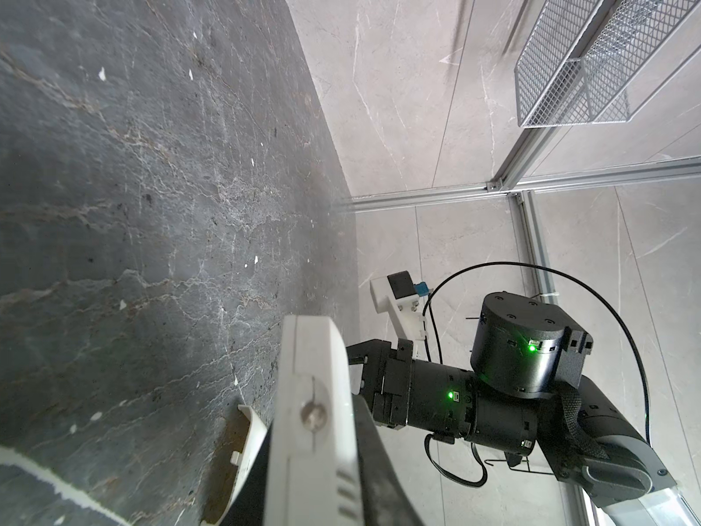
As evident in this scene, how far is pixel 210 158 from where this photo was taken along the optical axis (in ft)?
0.531

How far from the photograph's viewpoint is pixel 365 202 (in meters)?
0.905

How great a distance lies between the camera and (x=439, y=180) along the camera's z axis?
33.05 inches

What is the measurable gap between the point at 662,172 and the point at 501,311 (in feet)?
2.995

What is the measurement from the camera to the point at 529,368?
0.795 ft

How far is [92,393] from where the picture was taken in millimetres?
91

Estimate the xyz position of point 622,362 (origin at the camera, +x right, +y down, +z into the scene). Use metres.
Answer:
(0.631, 0.216, 0.766)

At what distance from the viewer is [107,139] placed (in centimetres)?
9.8

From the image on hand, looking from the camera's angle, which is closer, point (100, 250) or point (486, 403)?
point (100, 250)

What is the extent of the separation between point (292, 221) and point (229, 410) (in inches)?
7.02

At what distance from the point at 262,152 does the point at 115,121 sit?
13.7cm

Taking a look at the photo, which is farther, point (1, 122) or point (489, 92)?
point (489, 92)

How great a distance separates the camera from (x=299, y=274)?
1.034 ft

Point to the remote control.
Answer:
(313, 364)

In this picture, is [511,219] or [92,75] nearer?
[92,75]

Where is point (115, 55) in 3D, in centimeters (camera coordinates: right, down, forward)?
(-9.1, -7.5, 10.3)

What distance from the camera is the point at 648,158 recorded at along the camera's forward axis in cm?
79.0

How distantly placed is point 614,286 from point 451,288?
0.377m
